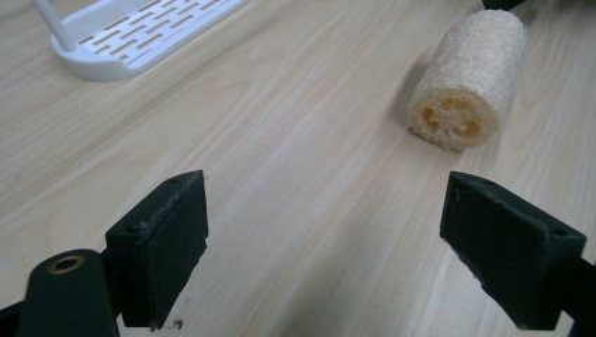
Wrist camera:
**Question:** Measure the straight-line distance from the loofah located at (470, 82) to the point at (405, 277).
**Answer:** approx 10.0 cm

**Question:** Checking: how far is the loofah located at (470, 82) from my camera right now?
**Answer:** It's 14.9 cm away.

**Question:** Is the point at (169, 190) located more distant from the camera compared to the point at (554, 157)? Yes or no?
**Answer:** no

